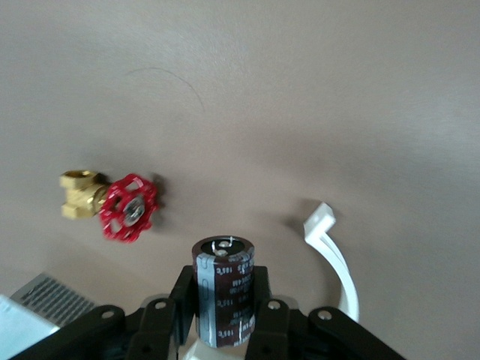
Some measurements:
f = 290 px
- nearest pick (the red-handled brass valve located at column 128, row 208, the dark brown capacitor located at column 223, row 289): the dark brown capacitor
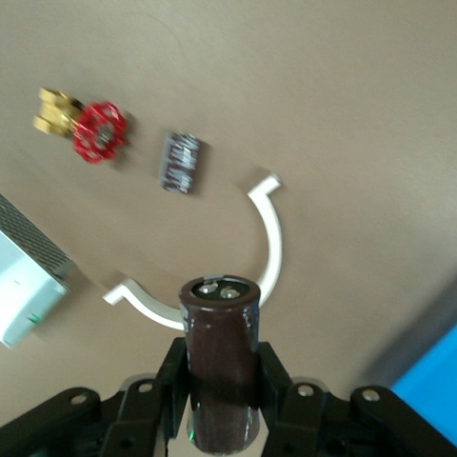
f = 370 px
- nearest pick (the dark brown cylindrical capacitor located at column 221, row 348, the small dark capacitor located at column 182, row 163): the dark brown cylindrical capacitor
